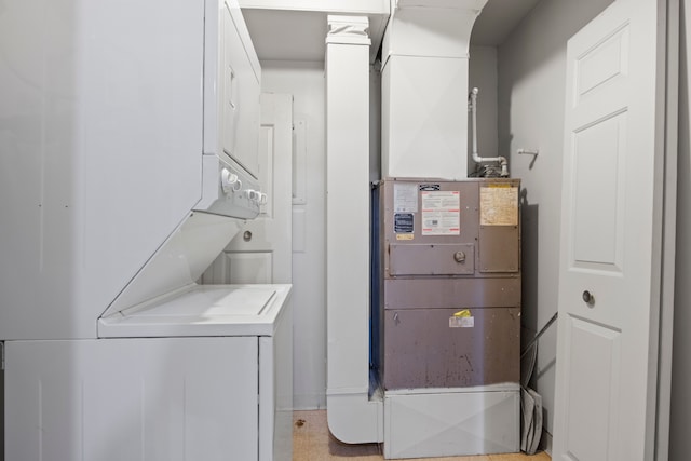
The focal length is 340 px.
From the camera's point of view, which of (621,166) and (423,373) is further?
(423,373)

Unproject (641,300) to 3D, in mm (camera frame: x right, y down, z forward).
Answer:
(1145, 271, 1317)

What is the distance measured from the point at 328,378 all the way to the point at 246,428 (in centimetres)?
109

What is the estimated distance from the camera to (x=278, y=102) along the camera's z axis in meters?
2.49

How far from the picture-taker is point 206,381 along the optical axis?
1.10 m

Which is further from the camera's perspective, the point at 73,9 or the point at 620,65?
the point at 620,65

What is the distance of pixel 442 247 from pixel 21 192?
6.19 ft

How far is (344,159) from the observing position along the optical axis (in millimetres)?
2170

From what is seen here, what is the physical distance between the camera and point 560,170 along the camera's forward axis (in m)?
2.04

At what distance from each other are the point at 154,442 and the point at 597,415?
1.80m

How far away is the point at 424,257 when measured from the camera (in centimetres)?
204

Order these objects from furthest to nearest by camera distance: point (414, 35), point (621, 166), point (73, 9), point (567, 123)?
1. point (414, 35)
2. point (567, 123)
3. point (621, 166)
4. point (73, 9)

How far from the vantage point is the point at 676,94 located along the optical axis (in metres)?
1.30

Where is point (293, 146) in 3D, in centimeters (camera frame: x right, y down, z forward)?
(-40, -65, 262)

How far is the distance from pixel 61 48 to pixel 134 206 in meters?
0.55

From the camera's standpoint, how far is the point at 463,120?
7.12 feet

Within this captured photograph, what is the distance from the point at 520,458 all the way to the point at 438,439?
0.51m

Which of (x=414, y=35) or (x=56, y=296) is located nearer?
(x=56, y=296)

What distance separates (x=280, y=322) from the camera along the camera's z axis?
4.60 ft

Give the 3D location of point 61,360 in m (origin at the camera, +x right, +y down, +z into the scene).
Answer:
(-0.90, 0.41, 1.08)

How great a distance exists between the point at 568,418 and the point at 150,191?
7.04ft

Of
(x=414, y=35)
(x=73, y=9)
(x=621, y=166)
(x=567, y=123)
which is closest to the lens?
(x=73, y=9)

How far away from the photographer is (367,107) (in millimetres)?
2195
